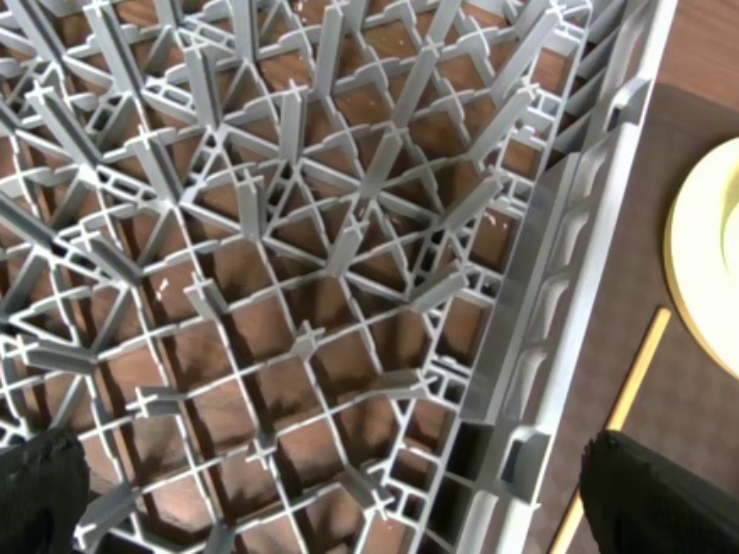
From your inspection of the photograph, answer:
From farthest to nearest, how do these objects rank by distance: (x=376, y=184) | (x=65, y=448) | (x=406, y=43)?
(x=406, y=43) → (x=376, y=184) → (x=65, y=448)

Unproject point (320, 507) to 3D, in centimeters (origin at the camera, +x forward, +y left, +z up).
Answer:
(31.0, 2.8, -13.0)

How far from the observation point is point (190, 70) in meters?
0.276

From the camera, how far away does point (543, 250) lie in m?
0.313

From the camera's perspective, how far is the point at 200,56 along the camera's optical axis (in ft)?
0.865

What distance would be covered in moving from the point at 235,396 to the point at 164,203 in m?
0.122

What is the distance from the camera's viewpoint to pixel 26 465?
75mm

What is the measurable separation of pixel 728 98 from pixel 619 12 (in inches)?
4.77

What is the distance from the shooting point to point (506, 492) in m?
0.242

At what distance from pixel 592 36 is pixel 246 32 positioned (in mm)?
242

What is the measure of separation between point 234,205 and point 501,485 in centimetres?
21.5

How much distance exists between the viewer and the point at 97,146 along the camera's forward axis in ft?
1.045

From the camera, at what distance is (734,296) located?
14.75 inches

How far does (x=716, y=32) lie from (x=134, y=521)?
1.723ft

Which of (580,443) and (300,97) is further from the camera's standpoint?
(580,443)

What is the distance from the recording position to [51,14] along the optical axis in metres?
0.341

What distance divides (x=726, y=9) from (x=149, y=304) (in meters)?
0.481

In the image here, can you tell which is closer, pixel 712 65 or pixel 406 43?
pixel 406 43

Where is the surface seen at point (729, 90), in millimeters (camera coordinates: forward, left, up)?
(424, -267, 139)

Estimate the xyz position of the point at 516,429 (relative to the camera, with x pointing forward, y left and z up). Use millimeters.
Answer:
(257, -67, -70)

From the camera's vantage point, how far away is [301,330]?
1.061ft

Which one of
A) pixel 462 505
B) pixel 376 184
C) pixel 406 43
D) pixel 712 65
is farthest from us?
pixel 712 65

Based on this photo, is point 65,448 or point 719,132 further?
point 719,132
